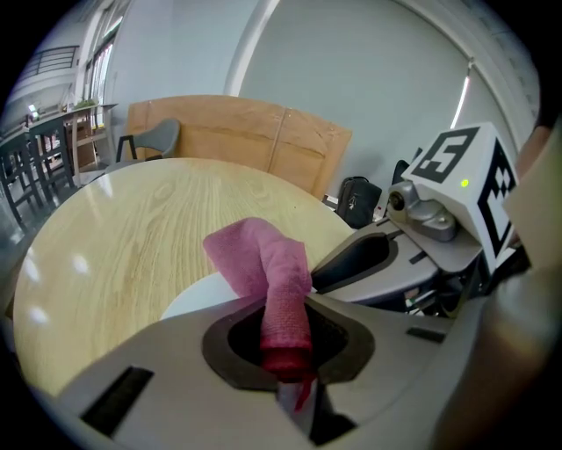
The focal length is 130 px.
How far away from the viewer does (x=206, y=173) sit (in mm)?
281

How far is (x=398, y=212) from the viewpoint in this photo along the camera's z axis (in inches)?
3.90

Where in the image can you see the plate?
(197, 293)

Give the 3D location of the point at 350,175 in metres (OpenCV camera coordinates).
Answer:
(0.561, -0.415, 0.990)

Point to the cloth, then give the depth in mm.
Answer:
(262, 256), 119 mm

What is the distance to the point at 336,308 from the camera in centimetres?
6.9

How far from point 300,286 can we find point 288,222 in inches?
5.95

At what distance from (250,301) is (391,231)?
13.4cm

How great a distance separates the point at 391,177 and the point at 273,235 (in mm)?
1301

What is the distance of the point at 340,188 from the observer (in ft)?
3.457

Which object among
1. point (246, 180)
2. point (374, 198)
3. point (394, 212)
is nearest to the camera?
point (394, 212)

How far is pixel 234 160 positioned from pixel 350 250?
0.930 meters

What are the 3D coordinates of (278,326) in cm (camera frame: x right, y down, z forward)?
(-0.2, 5.7, 6.3)

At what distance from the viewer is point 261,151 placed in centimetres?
77.3

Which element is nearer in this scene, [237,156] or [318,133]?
[318,133]

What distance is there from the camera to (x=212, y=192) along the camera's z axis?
230 mm

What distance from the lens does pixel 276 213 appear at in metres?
0.246

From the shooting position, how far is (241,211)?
0.216m

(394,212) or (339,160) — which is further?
(339,160)
